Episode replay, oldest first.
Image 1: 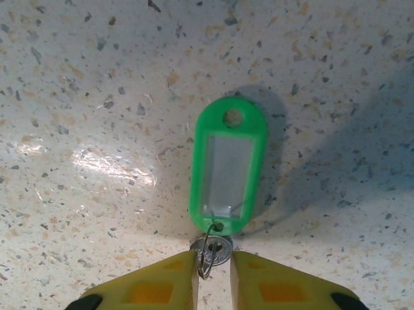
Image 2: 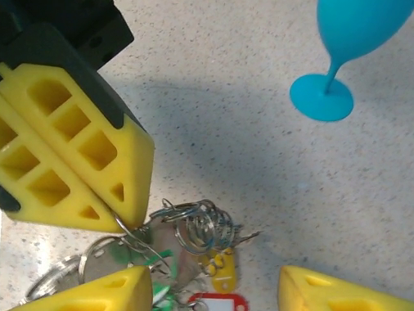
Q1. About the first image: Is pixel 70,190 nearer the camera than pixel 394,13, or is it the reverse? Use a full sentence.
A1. Comparing pixel 70,190 and pixel 394,13, the smaller distance from the camera belongs to pixel 394,13.

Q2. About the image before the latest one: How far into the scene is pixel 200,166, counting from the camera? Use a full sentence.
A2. The depth of pixel 200,166 is 8.9 cm.

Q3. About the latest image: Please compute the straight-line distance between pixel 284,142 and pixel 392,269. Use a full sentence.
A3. As the crow flies, pixel 284,142 to pixel 392,269 is 15.3 cm.

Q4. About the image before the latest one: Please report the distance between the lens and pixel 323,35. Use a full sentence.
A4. Along the camera's viewing axis, pixel 323,35 is 7.4 cm out.

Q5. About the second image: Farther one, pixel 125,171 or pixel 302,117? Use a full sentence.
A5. From the camera's viewpoint, the farther of pixel 125,171 and pixel 302,117 is pixel 302,117.

